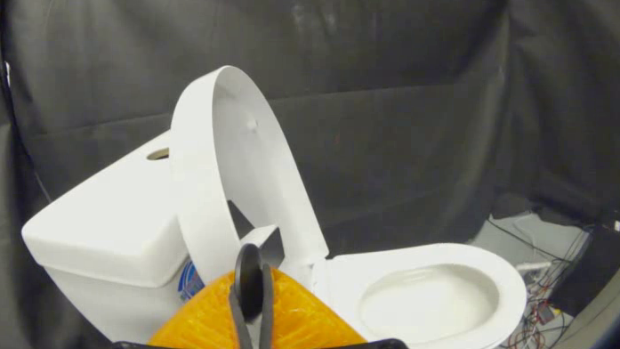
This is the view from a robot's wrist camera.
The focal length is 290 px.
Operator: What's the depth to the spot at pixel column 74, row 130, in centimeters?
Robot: 43.0 centimeters.
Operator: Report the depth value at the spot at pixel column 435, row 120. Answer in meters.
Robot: 0.793 meters.
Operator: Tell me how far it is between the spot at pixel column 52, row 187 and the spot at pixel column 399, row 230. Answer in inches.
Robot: 37.7 inches.
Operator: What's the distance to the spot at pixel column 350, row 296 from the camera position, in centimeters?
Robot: 45.1 centimeters.
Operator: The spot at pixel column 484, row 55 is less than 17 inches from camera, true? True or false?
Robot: False.
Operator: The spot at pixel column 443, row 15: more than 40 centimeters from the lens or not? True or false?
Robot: True.
